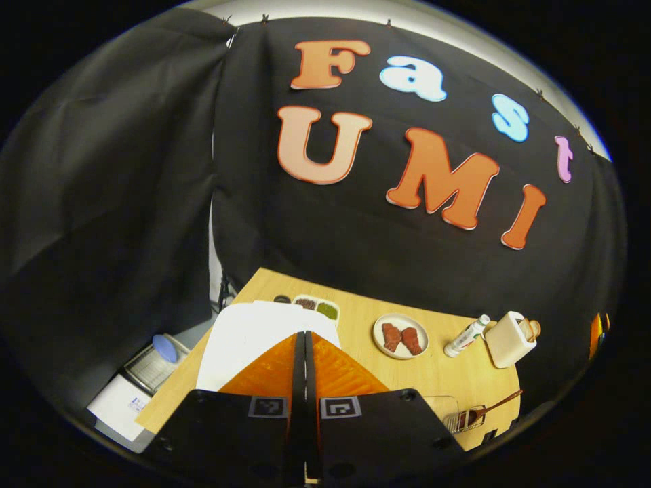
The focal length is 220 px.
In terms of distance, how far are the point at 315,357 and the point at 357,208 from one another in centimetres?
68.4

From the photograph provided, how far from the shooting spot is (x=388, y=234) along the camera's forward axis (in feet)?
2.482

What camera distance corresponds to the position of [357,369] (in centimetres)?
9.5

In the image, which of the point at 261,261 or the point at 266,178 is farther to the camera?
the point at 261,261

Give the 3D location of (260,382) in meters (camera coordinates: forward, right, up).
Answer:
(0.080, -0.029, -0.075)

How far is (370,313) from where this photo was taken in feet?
2.318

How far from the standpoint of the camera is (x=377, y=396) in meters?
0.065

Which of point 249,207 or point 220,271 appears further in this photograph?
point 220,271

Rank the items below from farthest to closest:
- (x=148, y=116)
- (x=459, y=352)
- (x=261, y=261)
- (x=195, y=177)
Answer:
(x=261, y=261), (x=195, y=177), (x=459, y=352), (x=148, y=116)

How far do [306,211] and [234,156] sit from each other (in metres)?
0.388

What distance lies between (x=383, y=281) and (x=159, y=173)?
0.934m

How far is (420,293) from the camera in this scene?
2.663 ft

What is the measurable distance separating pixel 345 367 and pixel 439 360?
62.7 centimetres

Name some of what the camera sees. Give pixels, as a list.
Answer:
- white rice cooker [249, 332]

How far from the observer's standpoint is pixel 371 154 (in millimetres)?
660

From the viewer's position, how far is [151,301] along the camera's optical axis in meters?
0.619

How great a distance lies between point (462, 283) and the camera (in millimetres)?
747

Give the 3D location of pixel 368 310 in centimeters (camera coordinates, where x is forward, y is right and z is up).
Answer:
(72.4, 15.6, -26.6)
